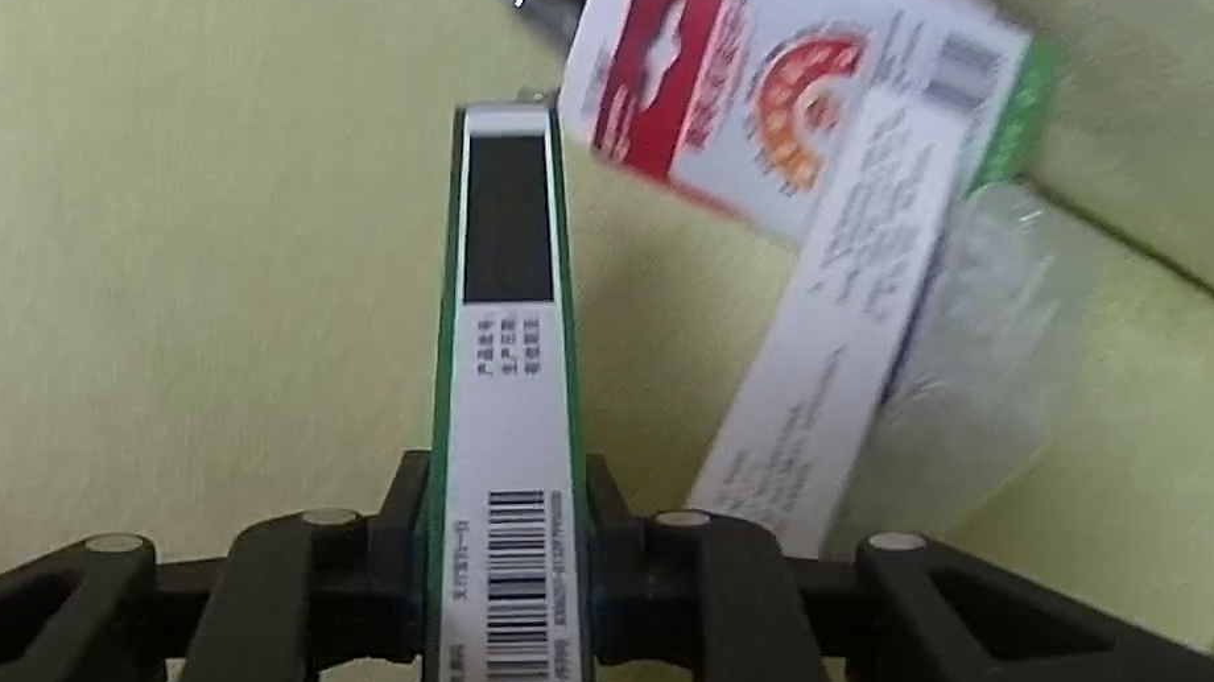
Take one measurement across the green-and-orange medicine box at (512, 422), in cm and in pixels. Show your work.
True span ≈ 1.8 cm
Edges: (434, 422), (577, 422)
Apparent span = 577 − 434 = 143 px
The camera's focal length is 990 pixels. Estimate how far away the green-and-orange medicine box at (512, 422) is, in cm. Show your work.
Depth = focal length × true span ÷ apparent span = 990 × 1.8 ÷ 143 = 12.5 cm
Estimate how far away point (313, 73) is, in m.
0.32
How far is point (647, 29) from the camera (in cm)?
27.2
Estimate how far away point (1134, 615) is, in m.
0.20
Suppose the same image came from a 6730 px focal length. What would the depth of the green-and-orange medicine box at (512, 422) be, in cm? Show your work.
Depth = focal length × true span ÷ apparent span = 6730 × 1.8 ÷ 143 = 84.7 cm
